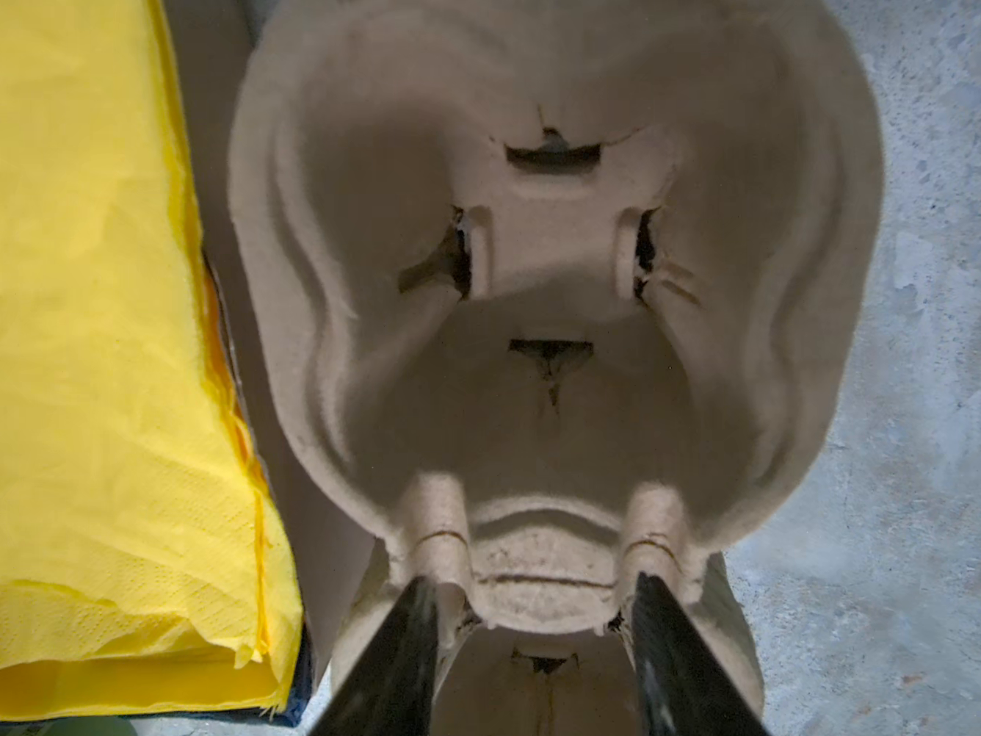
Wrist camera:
How far must I translate sideways so my jaws align with the yellow sheet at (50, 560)? A rough figure will do.
=> Left 15 centimetres.
Would the yellow sheet remain out ahead of the end effector after it moves 3 centimetres forward? Return a boolean.
=> True
